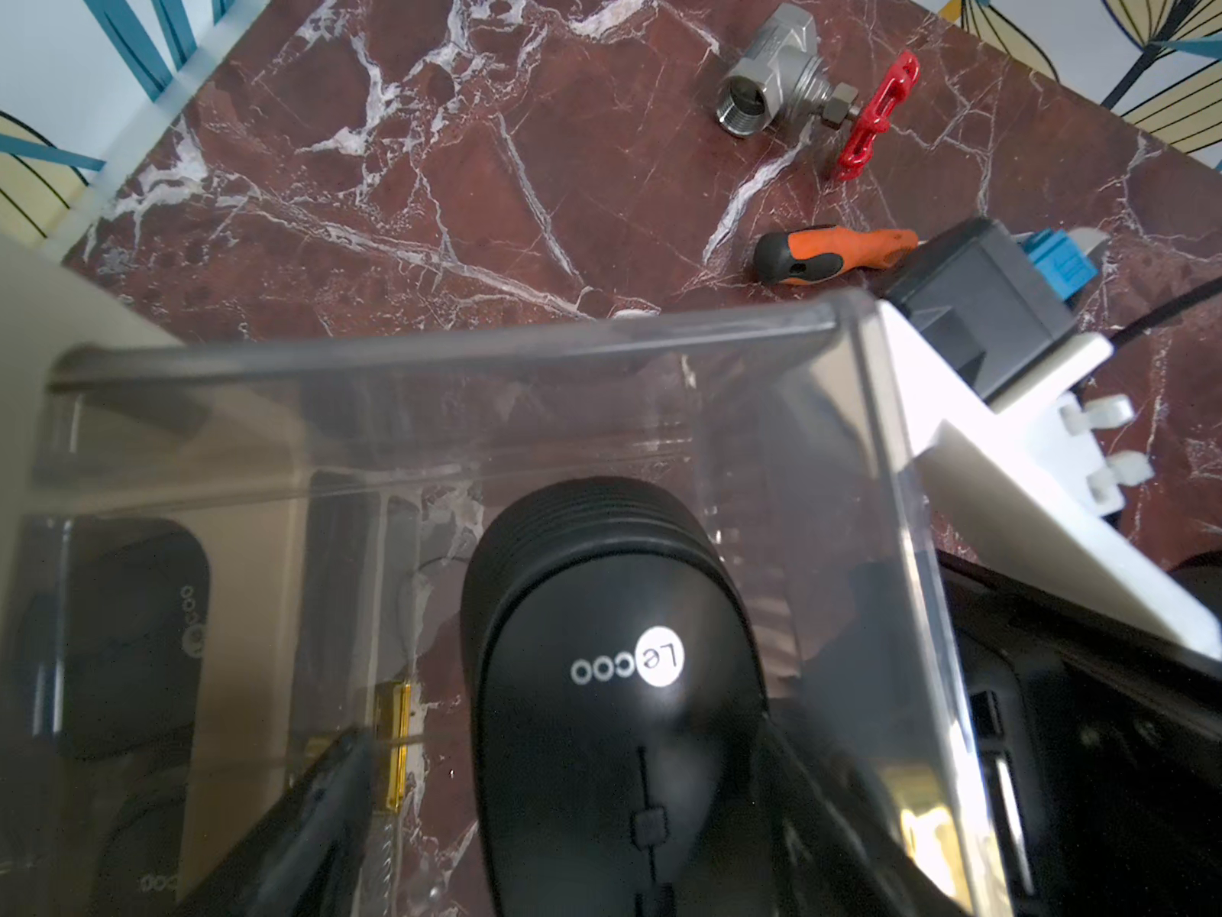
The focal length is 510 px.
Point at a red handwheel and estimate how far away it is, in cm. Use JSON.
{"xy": [900, 81], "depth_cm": 28.1}
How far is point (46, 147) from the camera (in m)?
0.297
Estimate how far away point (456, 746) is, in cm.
26.6
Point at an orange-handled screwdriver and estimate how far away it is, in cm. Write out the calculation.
Location: (803, 256)
Edge pixels: (753, 264), (917, 237)
Size in pixels = √((917 − 753)² + (264 − 237)²) = 166 px
Actual size ≈ 10.6 cm
Depth = focal length × actual size ÷ size in pixels = 510 × 10.6 ÷ 166 = 32.6 cm
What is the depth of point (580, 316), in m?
0.311
